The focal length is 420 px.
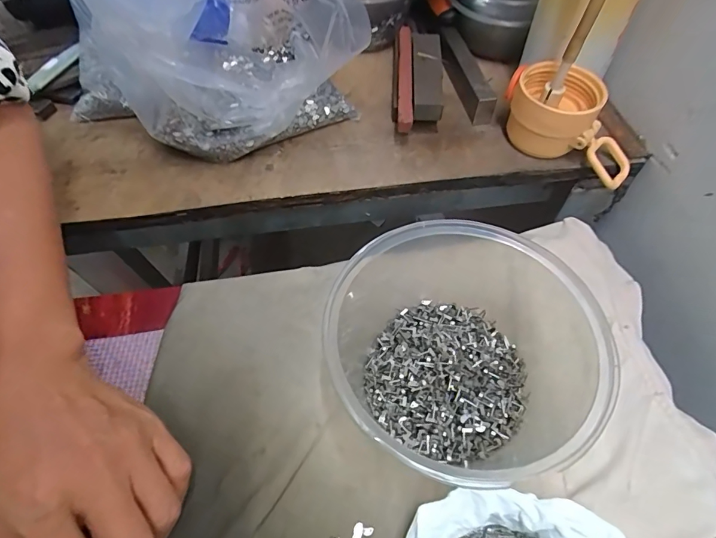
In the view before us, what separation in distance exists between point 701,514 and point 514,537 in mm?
106

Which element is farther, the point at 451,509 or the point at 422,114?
the point at 422,114

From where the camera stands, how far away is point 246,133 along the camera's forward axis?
33.6 cm

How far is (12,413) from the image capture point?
193mm

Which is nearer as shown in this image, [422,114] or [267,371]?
[267,371]

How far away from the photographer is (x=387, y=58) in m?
0.431

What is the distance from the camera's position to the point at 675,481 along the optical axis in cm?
23.9

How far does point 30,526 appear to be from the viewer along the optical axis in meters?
0.164

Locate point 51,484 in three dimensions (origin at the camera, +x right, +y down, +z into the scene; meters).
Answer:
(-0.126, 0.088, 0.172)

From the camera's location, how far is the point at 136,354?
0.926ft

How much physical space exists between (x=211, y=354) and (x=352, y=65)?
316 millimetres

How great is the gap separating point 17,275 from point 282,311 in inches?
5.98

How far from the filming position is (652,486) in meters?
0.236

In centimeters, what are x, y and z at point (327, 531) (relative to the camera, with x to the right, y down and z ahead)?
(-1.6, 13.8, 22.1)

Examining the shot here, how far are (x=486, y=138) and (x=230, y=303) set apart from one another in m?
0.252

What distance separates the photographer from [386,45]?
0.431 meters

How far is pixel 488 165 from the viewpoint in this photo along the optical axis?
1.112ft

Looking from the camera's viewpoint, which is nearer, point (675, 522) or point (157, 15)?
point (675, 522)

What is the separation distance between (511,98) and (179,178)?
0.275m

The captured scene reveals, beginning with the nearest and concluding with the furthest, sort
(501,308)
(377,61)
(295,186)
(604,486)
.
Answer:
(604,486) < (501,308) < (295,186) < (377,61)

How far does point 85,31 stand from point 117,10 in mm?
46

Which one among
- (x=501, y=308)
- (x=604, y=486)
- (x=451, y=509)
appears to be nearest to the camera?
(x=451, y=509)

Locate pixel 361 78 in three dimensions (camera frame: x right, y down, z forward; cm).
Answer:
(0.4, -18.8, 41.6)
